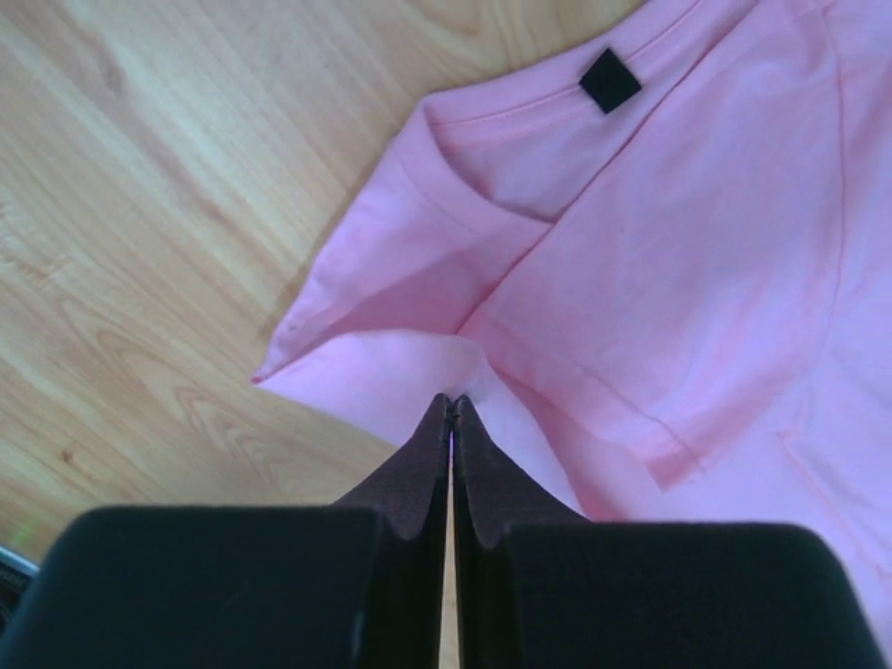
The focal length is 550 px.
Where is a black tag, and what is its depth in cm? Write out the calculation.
Pixel: (608, 80)
Edge pixels: (592, 64), (626, 101)
Apparent span = √((626 - 592)² + (101 - 64)²) = 50 px
True span ≈ 1.9 cm
Distance = focal length × true span / apparent span = 550 × 1.9 / 50 = 20.9 cm
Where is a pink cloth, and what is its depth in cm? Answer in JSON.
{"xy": [648, 285], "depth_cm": 24.8}
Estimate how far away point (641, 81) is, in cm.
20.4
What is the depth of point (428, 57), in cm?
19.6
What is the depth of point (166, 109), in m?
0.200
